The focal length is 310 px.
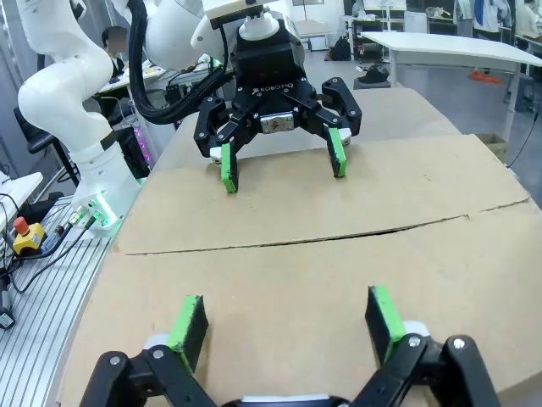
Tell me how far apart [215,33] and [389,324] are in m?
0.306

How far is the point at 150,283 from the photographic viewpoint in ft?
0.574

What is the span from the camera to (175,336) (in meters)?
0.108

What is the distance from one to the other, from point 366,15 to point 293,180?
16.633ft

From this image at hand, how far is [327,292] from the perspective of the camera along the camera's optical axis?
153 mm

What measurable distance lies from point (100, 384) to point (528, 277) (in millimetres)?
211

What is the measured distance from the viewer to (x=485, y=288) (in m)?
0.133

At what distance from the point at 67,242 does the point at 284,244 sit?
0.666 metres

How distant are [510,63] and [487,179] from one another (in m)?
1.580

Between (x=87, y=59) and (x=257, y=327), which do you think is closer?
(x=257, y=327)

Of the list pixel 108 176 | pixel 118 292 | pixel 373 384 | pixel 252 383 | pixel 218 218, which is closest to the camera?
pixel 373 384

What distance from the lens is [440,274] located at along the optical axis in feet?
0.483

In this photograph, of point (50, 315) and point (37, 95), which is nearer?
point (37, 95)

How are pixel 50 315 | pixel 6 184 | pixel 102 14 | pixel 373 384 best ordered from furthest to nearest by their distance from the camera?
pixel 102 14
pixel 6 184
pixel 50 315
pixel 373 384

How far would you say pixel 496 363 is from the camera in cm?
10.2

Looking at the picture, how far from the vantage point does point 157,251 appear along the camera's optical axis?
0.197 meters

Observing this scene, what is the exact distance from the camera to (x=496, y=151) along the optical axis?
1.563 meters

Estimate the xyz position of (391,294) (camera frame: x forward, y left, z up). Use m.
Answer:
(0.146, -0.062, -0.043)

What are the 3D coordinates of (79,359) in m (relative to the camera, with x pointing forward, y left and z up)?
(0.134, 0.108, -0.084)

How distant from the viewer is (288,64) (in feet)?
0.861

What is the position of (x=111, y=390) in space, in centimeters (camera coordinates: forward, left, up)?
(7.6, 5.1, -5.7)

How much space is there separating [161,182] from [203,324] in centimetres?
19.2

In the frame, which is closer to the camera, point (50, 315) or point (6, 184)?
point (50, 315)
